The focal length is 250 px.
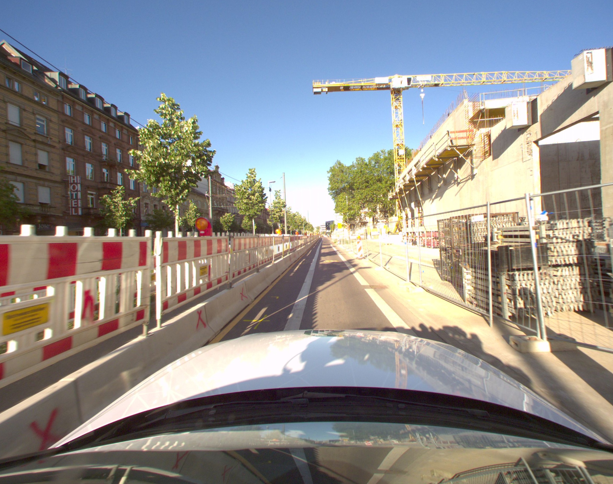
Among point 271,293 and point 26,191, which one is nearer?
point 271,293

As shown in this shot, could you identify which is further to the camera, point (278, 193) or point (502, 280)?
point (278, 193)

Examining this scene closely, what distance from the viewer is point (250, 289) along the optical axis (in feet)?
20.7

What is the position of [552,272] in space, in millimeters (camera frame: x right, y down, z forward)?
(4286, 527, 4099)

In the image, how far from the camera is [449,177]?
21.4m

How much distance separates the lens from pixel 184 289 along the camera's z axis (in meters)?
3.52

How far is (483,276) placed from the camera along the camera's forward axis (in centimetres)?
460

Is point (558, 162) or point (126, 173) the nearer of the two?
point (126, 173)

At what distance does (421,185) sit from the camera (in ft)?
96.4

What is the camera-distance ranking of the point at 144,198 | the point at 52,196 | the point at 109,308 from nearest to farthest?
the point at 109,308 → the point at 52,196 → the point at 144,198

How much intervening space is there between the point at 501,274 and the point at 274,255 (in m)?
7.26

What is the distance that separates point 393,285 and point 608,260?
4532mm

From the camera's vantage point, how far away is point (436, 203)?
982 inches

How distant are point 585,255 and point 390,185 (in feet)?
201

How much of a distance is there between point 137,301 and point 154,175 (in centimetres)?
664

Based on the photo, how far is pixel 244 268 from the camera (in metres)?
6.06

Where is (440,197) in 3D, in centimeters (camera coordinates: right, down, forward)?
(1326, -439, 2371)

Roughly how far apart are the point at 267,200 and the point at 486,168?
15.2m

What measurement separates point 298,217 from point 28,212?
110ft

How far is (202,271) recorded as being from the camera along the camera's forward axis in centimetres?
405

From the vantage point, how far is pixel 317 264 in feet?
43.0

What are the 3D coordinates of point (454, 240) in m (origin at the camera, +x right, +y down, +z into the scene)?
(4.11, -0.04, 6.68)

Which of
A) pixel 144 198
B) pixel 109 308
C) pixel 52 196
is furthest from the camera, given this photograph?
pixel 144 198
